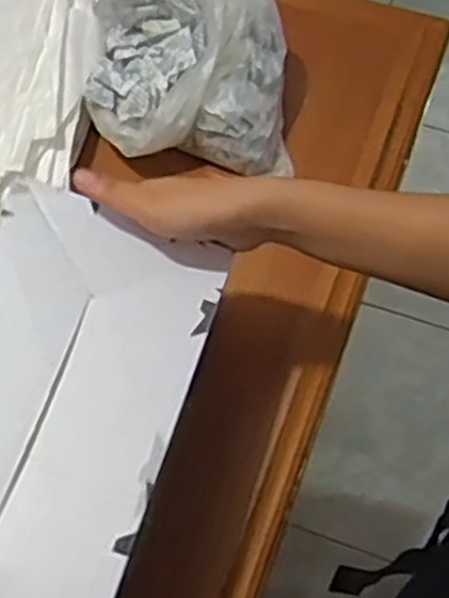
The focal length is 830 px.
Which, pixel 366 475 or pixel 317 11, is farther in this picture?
pixel 366 475

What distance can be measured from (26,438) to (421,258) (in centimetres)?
24.8

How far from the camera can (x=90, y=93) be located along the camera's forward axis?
0.692m

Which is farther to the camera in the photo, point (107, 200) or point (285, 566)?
point (285, 566)

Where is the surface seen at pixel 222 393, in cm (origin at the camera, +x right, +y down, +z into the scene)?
(-0.1, 7.6, 67.3)

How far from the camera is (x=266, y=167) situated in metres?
0.693

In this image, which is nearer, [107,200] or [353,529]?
[107,200]

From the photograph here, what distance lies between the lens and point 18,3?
2.389 feet

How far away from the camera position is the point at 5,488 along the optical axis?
0.477 metres

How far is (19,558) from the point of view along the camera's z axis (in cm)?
46.3

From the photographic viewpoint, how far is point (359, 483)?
1290mm

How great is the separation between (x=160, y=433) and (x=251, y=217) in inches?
5.41

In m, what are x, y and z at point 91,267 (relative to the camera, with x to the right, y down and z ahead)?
(-0.082, -0.020, 0.520)

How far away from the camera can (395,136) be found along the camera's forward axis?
71.3 centimetres

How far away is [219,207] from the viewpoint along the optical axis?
1.583 feet

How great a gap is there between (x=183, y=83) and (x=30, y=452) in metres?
0.325

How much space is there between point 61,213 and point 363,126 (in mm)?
361

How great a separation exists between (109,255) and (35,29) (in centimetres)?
29.3

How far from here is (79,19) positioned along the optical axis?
71.4 centimetres

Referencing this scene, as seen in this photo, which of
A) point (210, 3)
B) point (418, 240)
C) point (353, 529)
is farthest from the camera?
point (353, 529)

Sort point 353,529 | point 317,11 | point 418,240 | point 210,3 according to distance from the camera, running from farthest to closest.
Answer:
point 353,529 → point 317,11 → point 210,3 → point 418,240

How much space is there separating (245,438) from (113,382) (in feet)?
0.661

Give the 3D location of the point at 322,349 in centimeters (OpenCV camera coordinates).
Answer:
(7.8, 3.9, 65.5)
